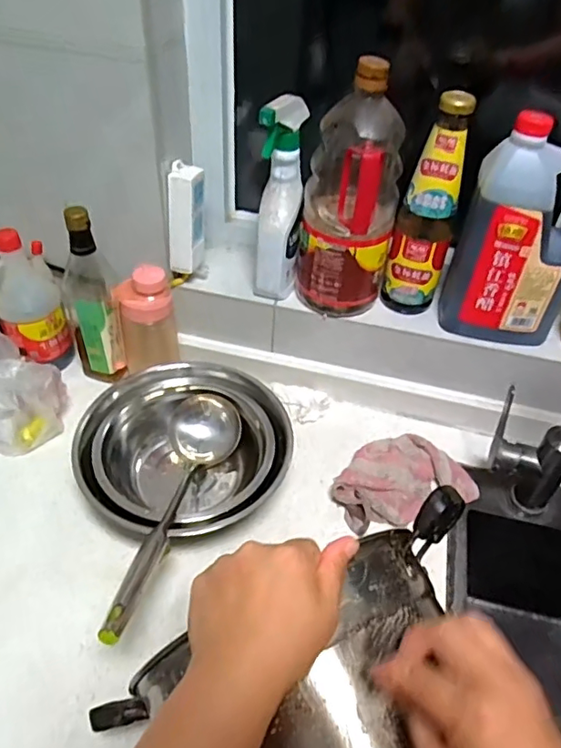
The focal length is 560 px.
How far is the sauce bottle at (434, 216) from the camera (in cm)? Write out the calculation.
Endpoints: (455, 90), (404, 314)
Real span ~ 28.1 cm
Apparent span = sqrt((455 - 404)**2 + (314 - 90)**2) = 230 px
Distance = focal length * real span / apparent span = 560 * 28.1 / 230 = 68.4 cm
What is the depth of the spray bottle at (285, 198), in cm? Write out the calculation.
Endpoints: (285, 94), (270, 299)
Real span ~ 25.8 cm
Apparent span = sqrt((285 - 270)**2 + (299 - 94)**2) = 206 px
Distance = focal length * real span / apparent span = 560 * 25.8 / 206 = 70.1 cm
